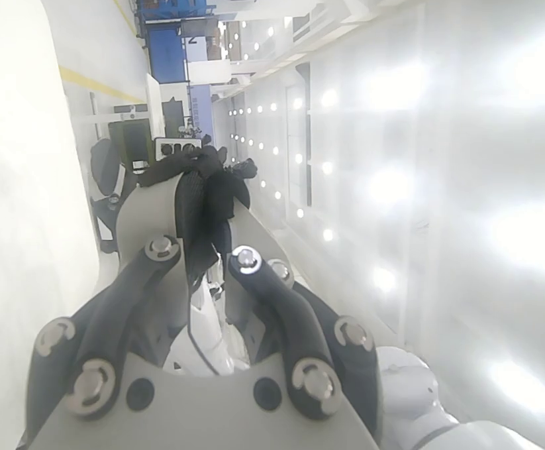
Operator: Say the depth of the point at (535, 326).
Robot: 502.8cm
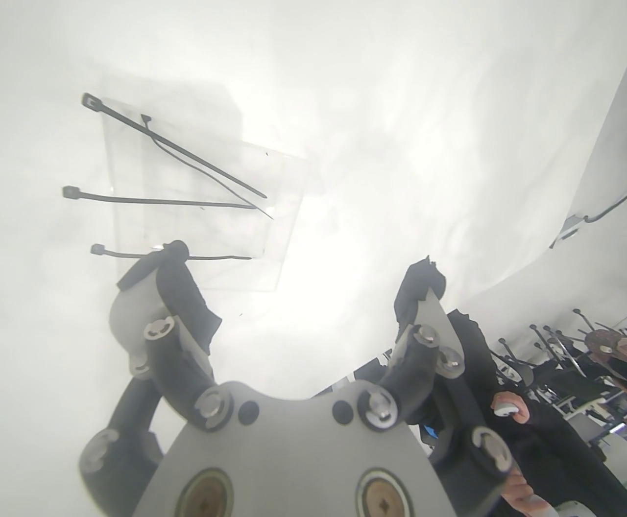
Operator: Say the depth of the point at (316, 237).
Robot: 20.0cm
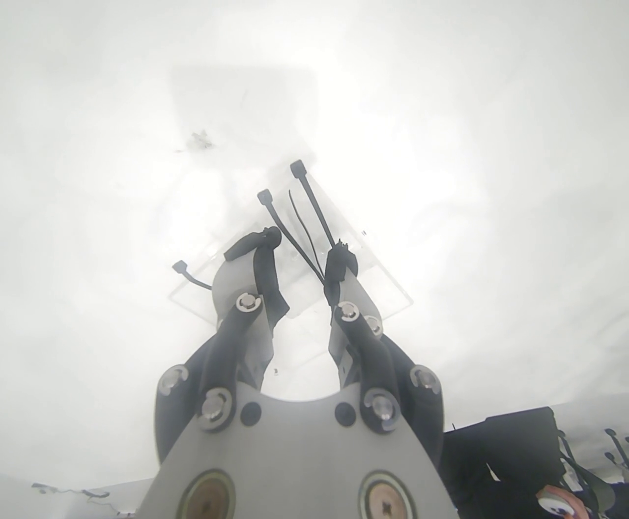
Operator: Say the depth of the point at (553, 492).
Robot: 68.3cm
